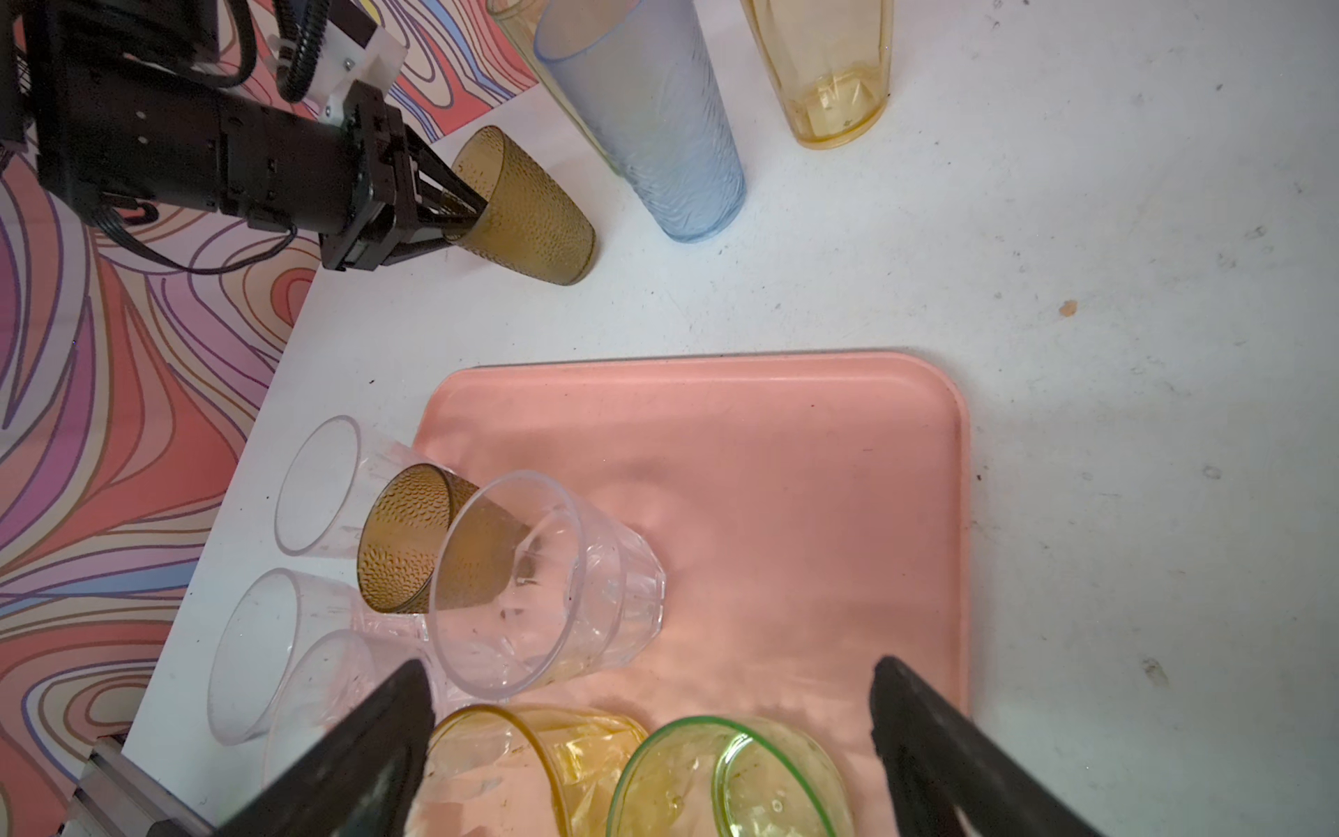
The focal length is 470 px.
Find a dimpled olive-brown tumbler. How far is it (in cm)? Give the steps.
Pixel: (532, 234)
Endpoints: (478, 254), (552, 180)
Size in pixels = √((552 - 478)² + (254 - 180)²) = 105 px
True size ≈ 7.2 cm
Depth = focal length · true size / size in pixels = 470 · 7.2 / 105 = 32.2 cm
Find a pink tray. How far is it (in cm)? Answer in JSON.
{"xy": [783, 469], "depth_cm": 24.2}
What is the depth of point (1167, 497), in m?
0.17
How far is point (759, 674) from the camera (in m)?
0.21
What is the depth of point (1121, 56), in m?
0.24
